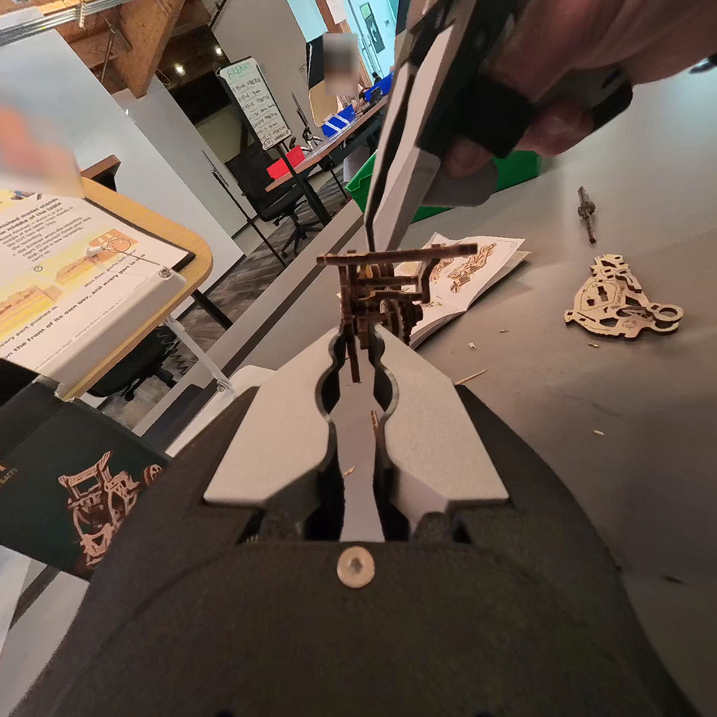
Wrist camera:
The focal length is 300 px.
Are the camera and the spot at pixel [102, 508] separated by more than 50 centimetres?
no
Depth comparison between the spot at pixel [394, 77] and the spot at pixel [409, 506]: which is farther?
Looks like the spot at pixel [394, 77].
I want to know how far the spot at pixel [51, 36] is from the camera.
Roughly 314 centimetres.
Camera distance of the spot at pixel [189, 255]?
I'd estimate 33 centimetres.
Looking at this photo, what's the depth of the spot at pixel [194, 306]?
Looks like 443 centimetres.
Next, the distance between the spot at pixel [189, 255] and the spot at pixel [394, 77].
Estimated: 26 centimetres.
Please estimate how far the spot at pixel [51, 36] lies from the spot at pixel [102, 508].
Somewhere around 545 centimetres.
